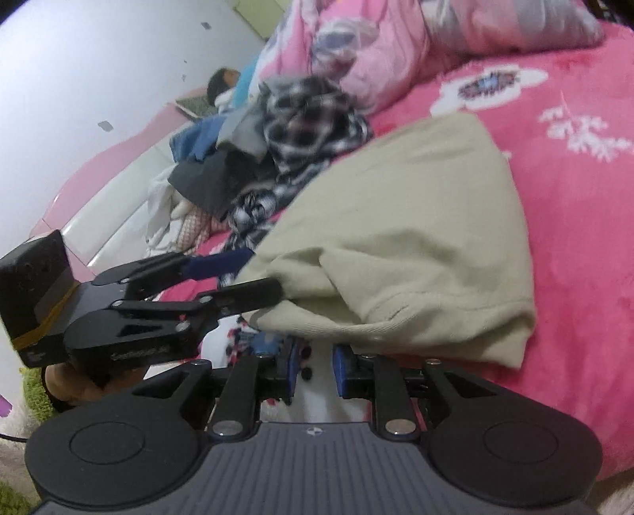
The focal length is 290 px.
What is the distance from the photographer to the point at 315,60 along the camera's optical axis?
2.365 feet

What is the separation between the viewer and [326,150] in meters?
0.569

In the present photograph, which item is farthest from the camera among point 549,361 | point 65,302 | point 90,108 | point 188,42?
point 188,42

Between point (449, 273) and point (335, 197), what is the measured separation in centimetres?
16.0

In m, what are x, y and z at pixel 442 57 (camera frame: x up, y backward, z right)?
(0.540, -0.560, 0.314)

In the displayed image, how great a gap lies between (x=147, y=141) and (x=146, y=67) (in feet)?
1.976

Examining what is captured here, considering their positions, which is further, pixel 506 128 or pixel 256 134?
pixel 256 134

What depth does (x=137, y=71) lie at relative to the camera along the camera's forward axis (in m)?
1.196

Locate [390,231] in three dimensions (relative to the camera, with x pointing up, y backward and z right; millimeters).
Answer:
(23, -169, 42)

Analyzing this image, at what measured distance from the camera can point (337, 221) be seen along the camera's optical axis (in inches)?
8.93

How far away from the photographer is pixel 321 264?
17.1 cm

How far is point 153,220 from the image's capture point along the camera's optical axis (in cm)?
74.9

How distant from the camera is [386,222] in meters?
0.182

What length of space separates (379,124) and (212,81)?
1.181 meters

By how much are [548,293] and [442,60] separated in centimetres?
72.6

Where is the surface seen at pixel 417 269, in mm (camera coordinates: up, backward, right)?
(0, -147, 51)

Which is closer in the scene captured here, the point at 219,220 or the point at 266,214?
the point at 266,214

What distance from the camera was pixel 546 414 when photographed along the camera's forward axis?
4.8 centimetres

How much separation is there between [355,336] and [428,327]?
0.113 feet

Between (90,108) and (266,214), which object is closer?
(266,214)

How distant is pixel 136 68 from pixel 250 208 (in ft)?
5.146

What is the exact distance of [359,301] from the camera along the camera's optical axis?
14.8 cm

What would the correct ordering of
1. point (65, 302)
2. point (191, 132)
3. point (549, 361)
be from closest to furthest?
point (549, 361), point (65, 302), point (191, 132)
